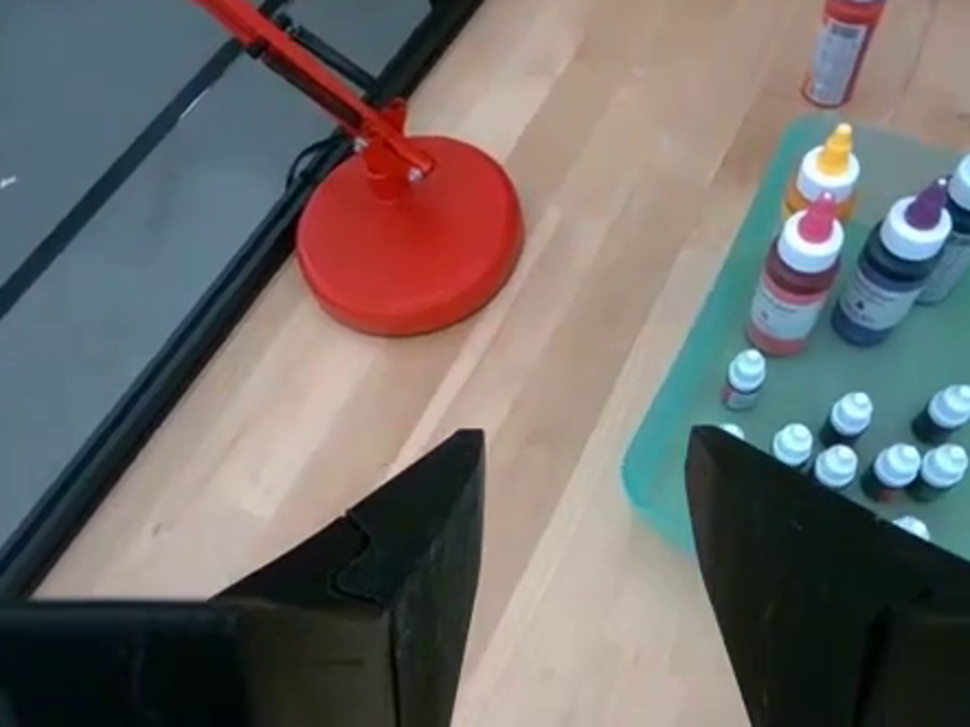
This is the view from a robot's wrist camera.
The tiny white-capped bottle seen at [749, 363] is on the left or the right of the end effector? Right.
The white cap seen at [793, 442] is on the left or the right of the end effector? Right.
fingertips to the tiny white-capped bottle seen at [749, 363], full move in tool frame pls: Right by 10.3 cm; down by 8.2 cm; forward by 24.6 cm.
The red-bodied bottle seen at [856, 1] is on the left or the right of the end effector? Right.
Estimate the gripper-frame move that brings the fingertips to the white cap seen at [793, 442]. Right by 11.8 cm; down by 11.0 cm; forward by 21.1 cm.
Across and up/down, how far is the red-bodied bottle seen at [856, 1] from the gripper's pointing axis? Right by 18.8 cm; up by 10.2 cm.
